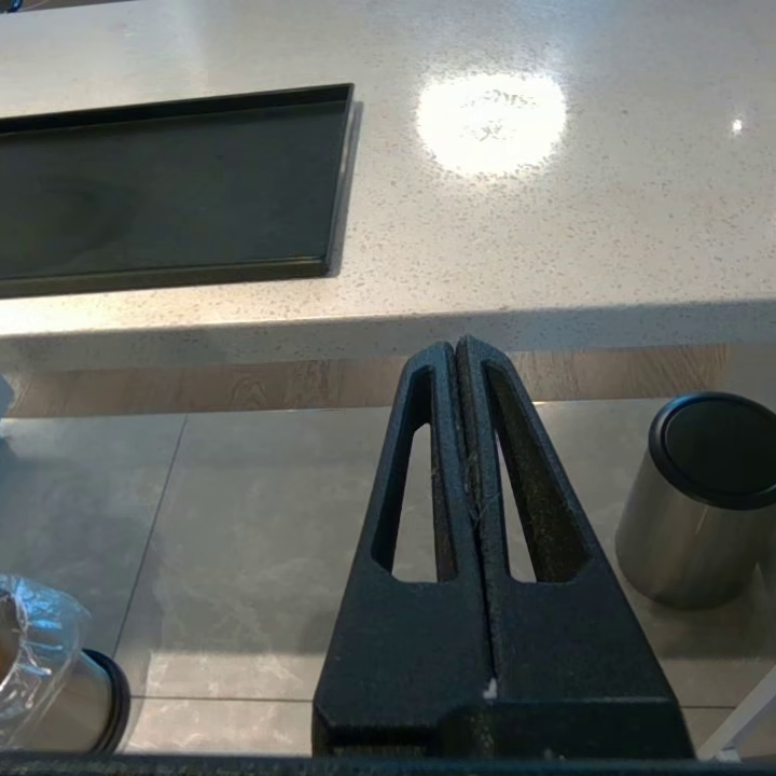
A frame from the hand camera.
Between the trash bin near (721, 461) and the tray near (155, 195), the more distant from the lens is the trash bin.
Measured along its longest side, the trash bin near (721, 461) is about 35 centimetres.
